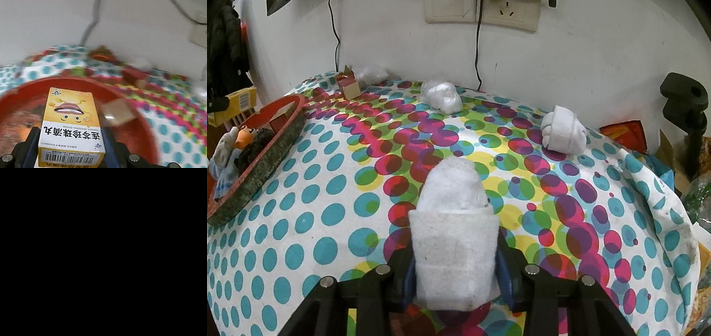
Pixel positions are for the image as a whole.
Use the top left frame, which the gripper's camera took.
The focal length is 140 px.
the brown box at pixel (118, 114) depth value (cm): 23
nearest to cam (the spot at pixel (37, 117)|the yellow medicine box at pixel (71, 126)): yellow medicine box at pixel (71, 126)
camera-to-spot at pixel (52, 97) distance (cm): 14
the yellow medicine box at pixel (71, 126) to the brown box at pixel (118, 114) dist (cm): 13
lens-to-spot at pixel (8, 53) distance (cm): 51
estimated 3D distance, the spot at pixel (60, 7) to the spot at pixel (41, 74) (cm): 19
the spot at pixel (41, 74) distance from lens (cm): 32
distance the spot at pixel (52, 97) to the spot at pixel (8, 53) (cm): 53
